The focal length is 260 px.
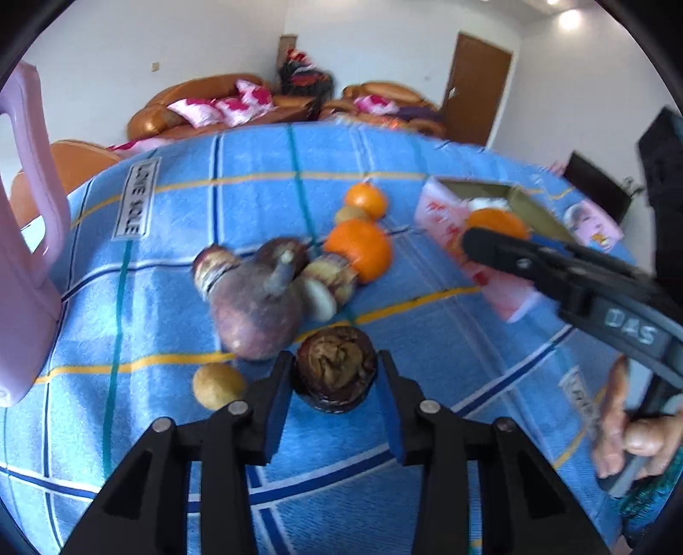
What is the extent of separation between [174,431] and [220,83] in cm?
299.2

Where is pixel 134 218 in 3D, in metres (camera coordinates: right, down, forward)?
(-0.170, -0.063, 0.169)

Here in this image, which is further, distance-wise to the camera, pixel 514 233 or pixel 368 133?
pixel 368 133

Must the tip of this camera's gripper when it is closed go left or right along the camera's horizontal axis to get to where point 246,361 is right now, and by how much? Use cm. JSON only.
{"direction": "left", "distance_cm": 4.7}

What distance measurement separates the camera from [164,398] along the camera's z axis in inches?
4.22

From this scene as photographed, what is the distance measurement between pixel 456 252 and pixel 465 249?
98 millimetres

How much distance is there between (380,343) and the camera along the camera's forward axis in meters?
0.152

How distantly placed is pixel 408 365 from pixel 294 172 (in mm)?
197

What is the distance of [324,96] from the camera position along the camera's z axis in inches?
115.46

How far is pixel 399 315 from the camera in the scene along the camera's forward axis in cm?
16.7

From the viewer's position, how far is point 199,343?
5.26 inches

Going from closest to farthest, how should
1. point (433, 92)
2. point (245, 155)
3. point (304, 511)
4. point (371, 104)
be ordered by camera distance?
1. point (304, 511)
2. point (245, 155)
3. point (371, 104)
4. point (433, 92)

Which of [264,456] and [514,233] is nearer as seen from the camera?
[264,456]

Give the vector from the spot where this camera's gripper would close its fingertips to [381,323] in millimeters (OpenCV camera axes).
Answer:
(30, -15, 31)

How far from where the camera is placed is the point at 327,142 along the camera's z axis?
9.86 inches

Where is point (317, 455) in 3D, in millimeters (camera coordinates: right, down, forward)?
(-7, 77, 106)

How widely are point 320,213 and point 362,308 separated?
0.343 feet

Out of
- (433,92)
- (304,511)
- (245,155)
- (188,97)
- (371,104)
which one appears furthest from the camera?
(433,92)

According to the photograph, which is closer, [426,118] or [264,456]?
[264,456]

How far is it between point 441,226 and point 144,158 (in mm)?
305

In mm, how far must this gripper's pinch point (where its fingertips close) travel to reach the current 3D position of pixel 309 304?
35

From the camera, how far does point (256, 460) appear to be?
0.204 feet

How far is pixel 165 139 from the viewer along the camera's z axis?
0.956m

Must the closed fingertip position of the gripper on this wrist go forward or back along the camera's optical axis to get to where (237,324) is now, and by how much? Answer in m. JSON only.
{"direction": "back", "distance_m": 0.019}

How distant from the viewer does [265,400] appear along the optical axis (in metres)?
0.081

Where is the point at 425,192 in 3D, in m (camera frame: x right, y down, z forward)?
(0.088, -0.095, 0.225)

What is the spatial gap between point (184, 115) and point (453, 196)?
2169mm
